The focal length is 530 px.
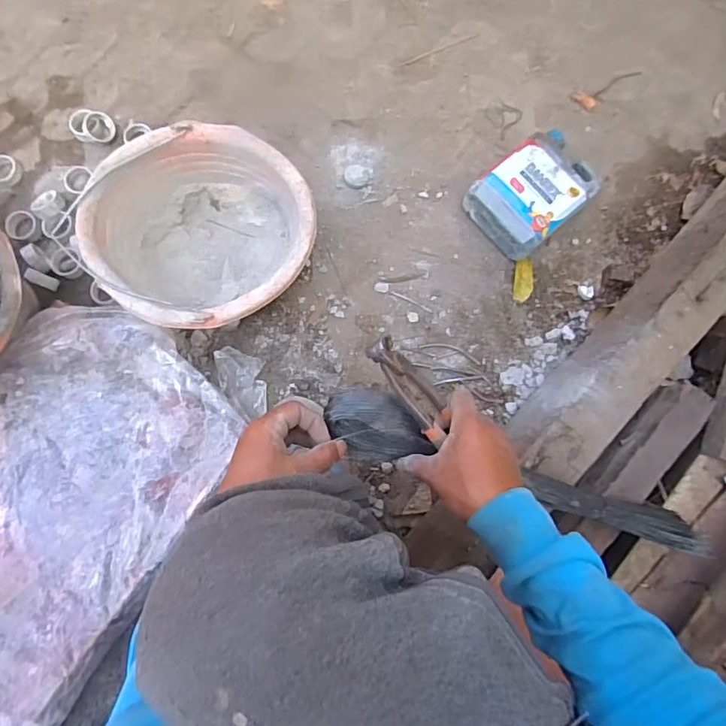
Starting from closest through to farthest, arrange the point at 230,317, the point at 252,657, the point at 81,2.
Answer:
1. the point at 252,657
2. the point at 230,317
3. the point at 81,2

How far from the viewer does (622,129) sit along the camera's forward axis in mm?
841

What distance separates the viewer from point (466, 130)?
82.9cm

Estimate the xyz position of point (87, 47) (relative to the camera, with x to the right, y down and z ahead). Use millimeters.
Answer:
(-420, -481, 813)

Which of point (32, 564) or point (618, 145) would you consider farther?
point (618, 145)

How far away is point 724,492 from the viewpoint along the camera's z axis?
663 millimetres

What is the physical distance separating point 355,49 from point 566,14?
352 mm

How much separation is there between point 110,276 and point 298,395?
0.930ft

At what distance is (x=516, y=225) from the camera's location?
0.74 m

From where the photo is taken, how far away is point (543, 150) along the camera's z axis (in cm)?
74.9

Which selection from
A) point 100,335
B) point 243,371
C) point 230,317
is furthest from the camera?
point 243,371

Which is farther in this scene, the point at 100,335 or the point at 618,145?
the point at 618,145

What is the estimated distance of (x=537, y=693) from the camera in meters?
0.32

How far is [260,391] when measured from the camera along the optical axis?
747mm

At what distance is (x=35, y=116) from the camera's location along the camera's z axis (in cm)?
79.1

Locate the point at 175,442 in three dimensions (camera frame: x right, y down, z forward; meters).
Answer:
(-0.230, 0.097, 0.653)

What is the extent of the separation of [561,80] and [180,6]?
61.2 cm

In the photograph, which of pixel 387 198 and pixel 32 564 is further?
pixel 387 198

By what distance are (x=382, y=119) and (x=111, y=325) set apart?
1.643ft

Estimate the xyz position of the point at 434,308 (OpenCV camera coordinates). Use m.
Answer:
(0.105, -0.080, 0.779)

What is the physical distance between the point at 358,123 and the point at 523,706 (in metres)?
0.77

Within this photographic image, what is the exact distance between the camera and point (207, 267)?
0.73 metres

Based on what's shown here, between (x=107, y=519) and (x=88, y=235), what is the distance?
340 millimetres
